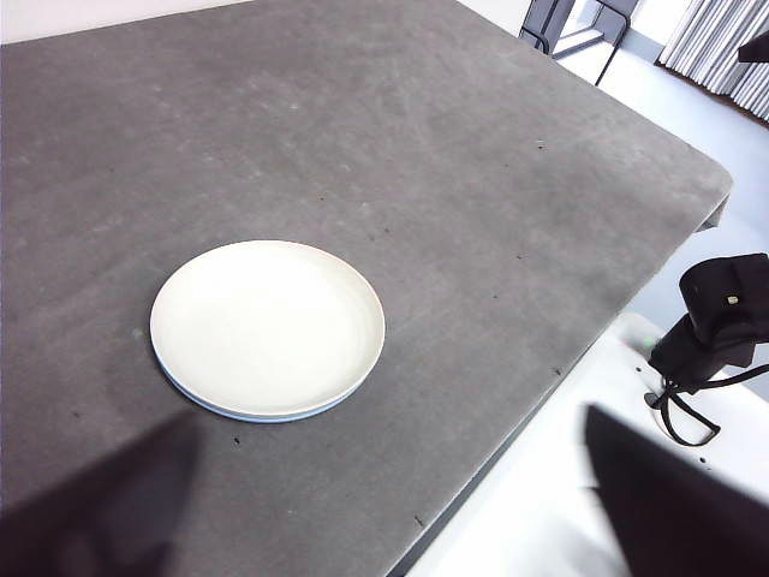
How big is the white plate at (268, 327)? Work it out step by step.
Actual size ≈ 20.9 cm
Opposite edges: (150, 331), (383, 331)
Size in the image = 383 − 150 = 233 px
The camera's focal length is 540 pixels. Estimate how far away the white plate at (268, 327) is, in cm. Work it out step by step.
Depth = focal length × actual size / size in the image = 540 × 20.9 / 233 = 48.4 cm
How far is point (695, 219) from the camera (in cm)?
80.6
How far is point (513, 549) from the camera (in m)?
0.437
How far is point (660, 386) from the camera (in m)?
0.576
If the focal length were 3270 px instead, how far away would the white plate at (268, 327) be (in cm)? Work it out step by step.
Depth = focal length × actual size / size in the image = 3270 × 20.9 / 233 = 293.3 cm
